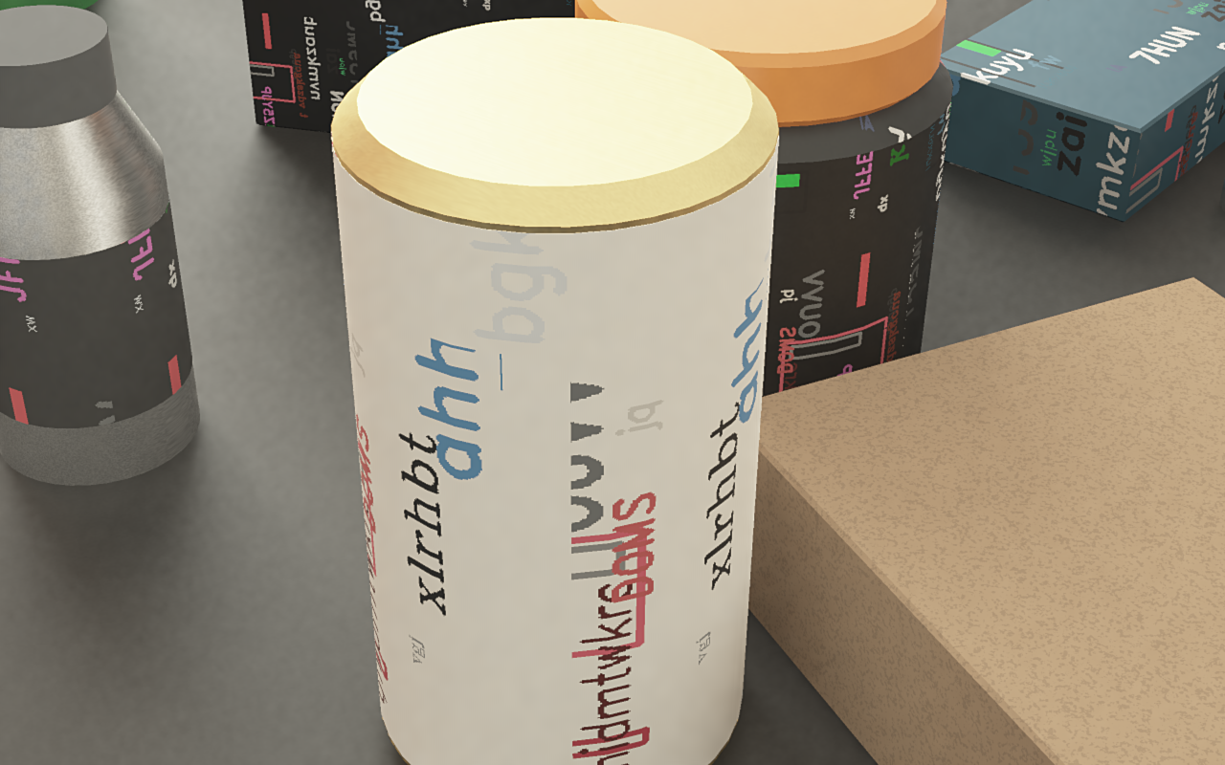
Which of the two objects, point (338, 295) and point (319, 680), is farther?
point (338, 295)

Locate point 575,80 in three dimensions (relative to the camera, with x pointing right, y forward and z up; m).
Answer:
(-0.005, 0.271, 0.045)

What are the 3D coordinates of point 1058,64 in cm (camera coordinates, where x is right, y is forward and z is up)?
(12.5, 50.8, 8.9)

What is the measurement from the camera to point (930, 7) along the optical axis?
13.96 inches

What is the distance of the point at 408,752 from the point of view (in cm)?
31.4

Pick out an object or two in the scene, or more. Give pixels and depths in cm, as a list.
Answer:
- can (557, 386): 25.6 cm

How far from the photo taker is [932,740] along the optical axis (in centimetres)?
30.1

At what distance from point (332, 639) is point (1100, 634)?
14.4cm

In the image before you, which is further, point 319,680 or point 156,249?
point 156,249

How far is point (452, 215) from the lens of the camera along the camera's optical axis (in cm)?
24.4

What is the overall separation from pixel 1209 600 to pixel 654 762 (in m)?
0.096

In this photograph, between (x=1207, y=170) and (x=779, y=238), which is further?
(x=1207, y=170)

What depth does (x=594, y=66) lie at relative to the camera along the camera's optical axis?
27.6cm

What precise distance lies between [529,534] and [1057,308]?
22.3 centimetres

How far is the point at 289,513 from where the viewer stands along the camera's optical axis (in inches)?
15.00

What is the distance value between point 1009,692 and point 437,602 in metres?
0.090

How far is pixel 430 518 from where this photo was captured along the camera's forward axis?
0.908 feet

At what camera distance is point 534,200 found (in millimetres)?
243
